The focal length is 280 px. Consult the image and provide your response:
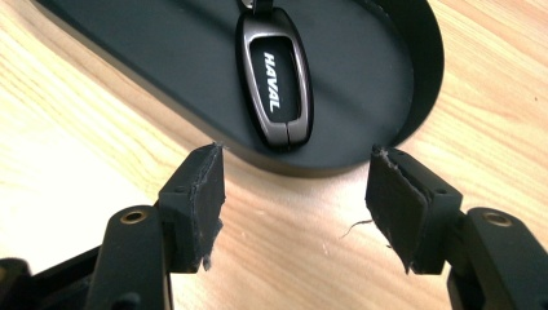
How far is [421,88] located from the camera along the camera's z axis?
0.595 feet

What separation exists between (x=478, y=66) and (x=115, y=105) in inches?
9.82

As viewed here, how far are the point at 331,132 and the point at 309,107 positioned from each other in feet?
0.082

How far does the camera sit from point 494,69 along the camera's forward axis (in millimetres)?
204

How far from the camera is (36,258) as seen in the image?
0.467 feet

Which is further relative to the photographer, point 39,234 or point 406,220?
point 39,234

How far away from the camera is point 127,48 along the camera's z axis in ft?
0.581

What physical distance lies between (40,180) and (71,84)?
0.059 m

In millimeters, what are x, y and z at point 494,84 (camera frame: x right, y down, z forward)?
(158, -50, 200)

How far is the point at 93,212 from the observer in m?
0.151

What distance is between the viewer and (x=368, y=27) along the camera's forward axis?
199mm

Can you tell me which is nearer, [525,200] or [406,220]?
[406,220]

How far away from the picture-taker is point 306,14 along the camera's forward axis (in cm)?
19.7

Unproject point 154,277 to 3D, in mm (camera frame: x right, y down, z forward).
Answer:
(-22, 22, 51)

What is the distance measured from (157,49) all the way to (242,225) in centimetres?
12.3

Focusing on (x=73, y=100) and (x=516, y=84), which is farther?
(x=516, y=84)

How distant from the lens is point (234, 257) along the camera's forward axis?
5.96 inches
